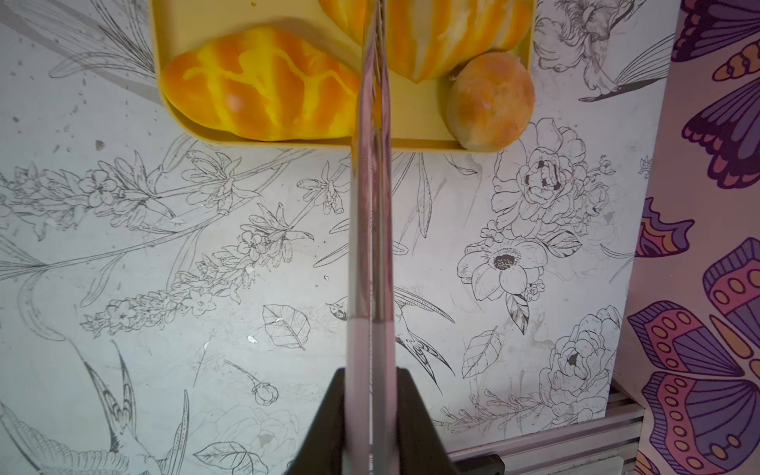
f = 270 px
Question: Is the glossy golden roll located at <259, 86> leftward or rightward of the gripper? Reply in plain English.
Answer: To grasp the glossy golden roll located at <259, 86>, the jaws have to slide left.

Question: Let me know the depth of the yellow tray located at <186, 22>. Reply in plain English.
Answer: The camera depth at the yellow tray located at <186, 22> is 17.1 cm.

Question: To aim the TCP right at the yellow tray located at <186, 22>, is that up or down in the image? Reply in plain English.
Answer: In the camera picture, the vertical way to aim at the yellow tray located at <186, 22> is up.

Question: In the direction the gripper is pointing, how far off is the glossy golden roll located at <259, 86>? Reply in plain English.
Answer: Only counting the approach direction, the glossy golden roll located at <259, 86> is forward of the fingertip plane by 11.1 cm.

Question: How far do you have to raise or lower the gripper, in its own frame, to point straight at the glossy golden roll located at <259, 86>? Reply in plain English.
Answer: In the wrist camera image, the vertical offset of the glossy golden roll located at <259, 86> from the gripper's pointing line is 9.0 cm up.

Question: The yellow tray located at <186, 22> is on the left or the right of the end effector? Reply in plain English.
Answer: With respect to the fingers, the yellow tray located at <186, 22> is located on the left.

